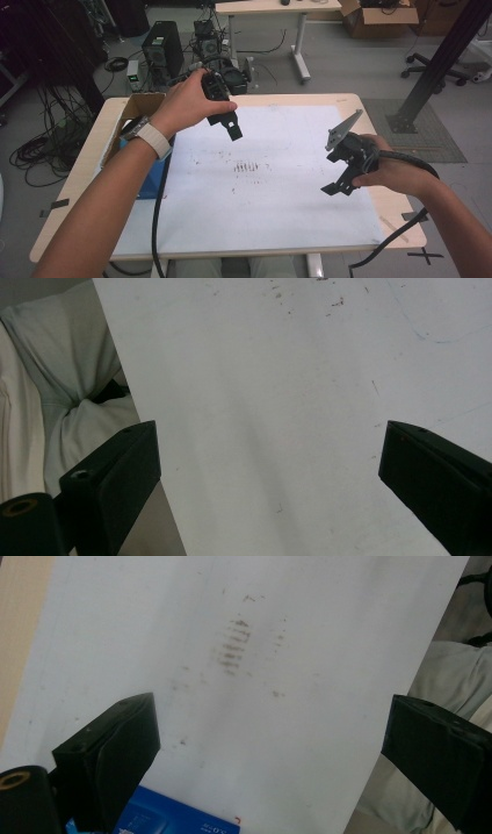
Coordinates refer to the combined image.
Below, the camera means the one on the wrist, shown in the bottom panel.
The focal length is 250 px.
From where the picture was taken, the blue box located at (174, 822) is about 31.9 centimetres away.
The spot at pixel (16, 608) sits 35.8 centimetres from the camera.
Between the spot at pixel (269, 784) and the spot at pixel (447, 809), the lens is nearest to the spot at pixel (447, 809).
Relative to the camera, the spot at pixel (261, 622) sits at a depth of 33.1 centimetres.
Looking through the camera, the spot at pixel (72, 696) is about 35.1 centimetres away.
